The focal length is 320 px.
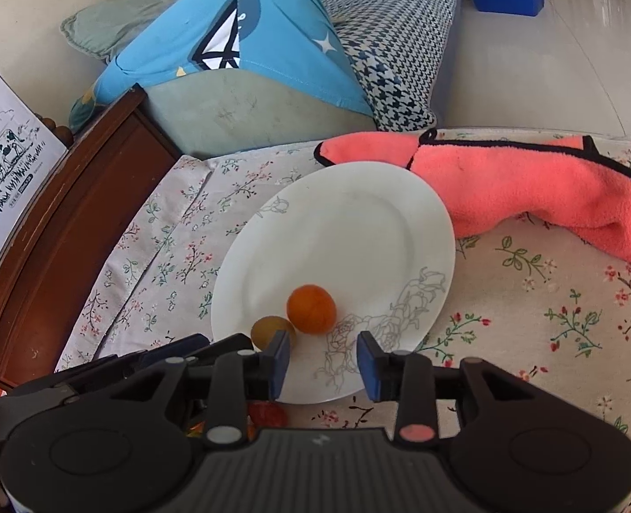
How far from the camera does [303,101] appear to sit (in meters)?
0.343

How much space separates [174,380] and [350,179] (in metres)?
0.239

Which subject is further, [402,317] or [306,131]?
[306,131]

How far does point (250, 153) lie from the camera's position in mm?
431

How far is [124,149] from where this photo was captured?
410 millimetres

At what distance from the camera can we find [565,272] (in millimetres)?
169

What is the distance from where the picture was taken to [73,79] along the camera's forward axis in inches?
21.88

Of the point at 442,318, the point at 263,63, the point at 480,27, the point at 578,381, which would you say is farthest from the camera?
the point at 480,27

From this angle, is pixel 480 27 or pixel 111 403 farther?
pixel 480 27

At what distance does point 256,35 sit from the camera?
0.280 m

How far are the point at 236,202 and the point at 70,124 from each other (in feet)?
1.795

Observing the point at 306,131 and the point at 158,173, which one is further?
the point at 158,173

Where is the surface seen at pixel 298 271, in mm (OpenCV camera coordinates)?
(-14, 12, 265)

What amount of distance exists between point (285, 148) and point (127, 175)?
244 mm

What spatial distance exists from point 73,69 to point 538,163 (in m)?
0.929

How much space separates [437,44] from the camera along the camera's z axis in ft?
2.167

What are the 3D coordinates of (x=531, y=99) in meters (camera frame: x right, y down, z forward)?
(0.611, -0.449, 0.705)

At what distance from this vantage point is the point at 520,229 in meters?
0.202

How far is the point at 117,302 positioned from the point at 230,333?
0.230 meters

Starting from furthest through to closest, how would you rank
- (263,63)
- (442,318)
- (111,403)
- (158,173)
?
(158,173) > (263,63) > (442,318) > (111,403)

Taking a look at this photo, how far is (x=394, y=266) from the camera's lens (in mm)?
221

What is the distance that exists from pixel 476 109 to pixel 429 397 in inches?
37.21

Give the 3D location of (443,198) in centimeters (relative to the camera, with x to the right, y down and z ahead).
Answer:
(9.1, -4.2, 21.9)
